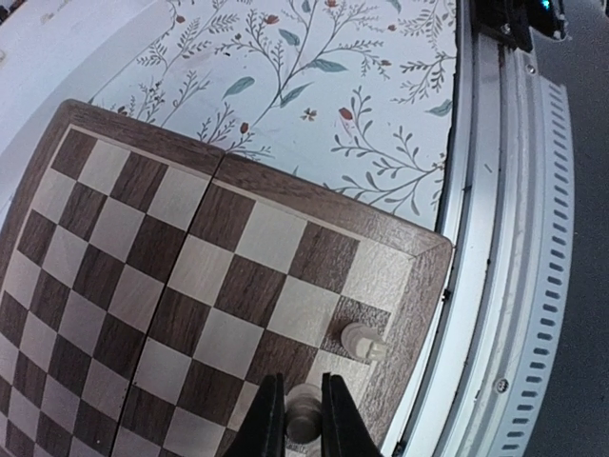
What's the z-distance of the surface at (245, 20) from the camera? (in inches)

9.0in

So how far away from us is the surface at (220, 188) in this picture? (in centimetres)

17.4cm

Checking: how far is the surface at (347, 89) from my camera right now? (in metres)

0.219m

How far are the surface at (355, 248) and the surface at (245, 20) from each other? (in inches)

8.0in

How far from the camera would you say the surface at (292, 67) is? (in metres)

0.221m

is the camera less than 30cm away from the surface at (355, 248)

yes

